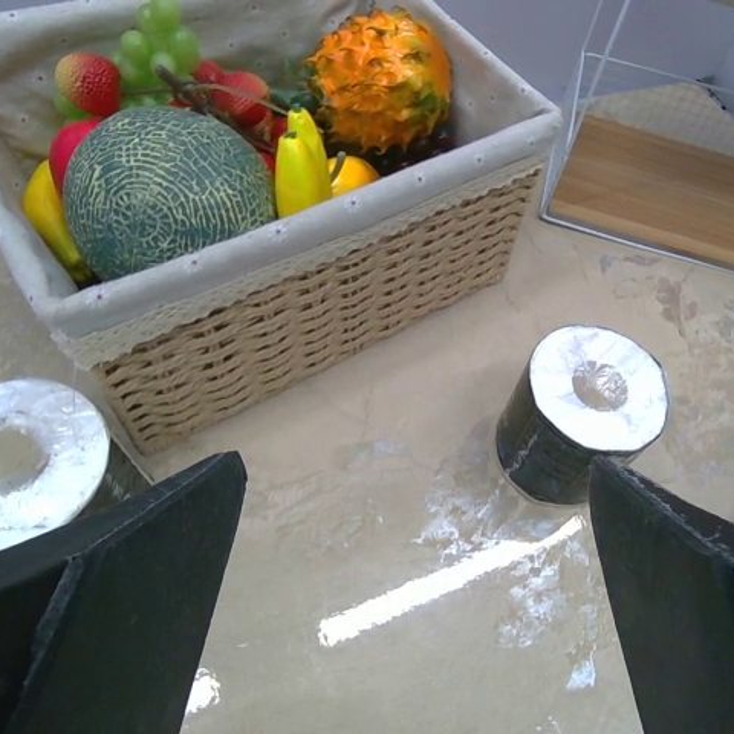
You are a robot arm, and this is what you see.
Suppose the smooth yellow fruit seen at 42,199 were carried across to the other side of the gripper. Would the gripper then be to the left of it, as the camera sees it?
yes
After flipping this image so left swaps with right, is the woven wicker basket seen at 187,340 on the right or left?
right
